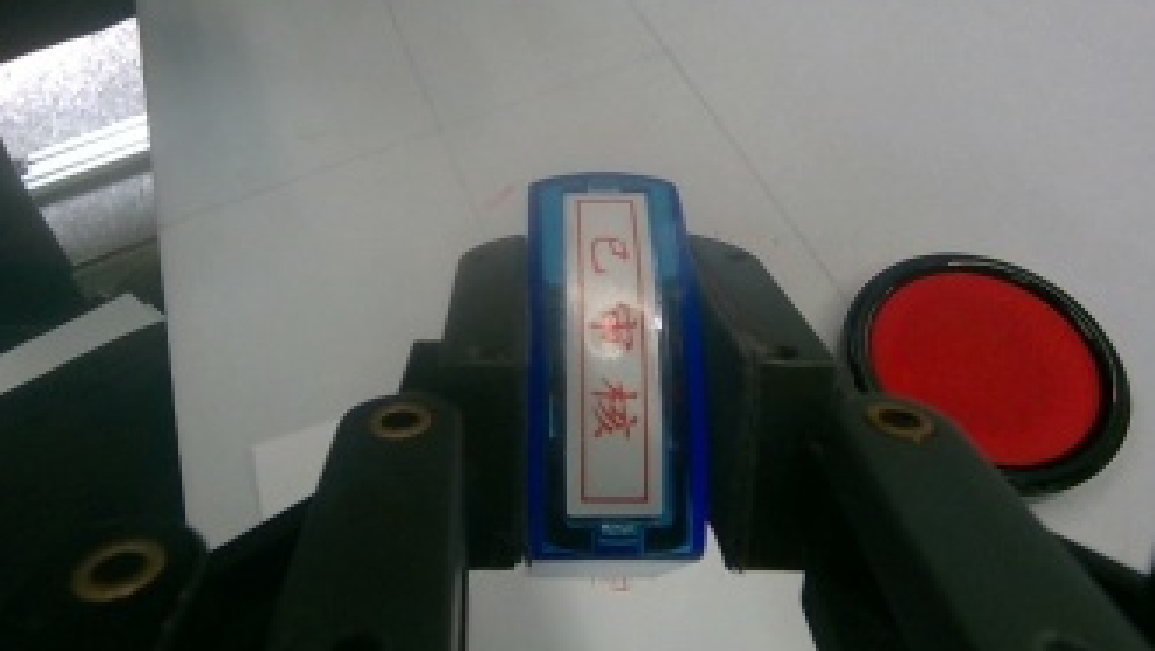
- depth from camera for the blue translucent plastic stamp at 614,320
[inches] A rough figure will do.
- Approximately 3 inches.
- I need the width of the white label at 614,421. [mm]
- Approximately 10 millimetres.
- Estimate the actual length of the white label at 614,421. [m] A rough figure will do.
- Approximately 0.04 metres.
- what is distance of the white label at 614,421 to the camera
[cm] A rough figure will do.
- Approximately 9 centimetres.
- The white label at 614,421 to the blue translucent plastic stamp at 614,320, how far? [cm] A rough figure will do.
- Approximately 1 centimetre.
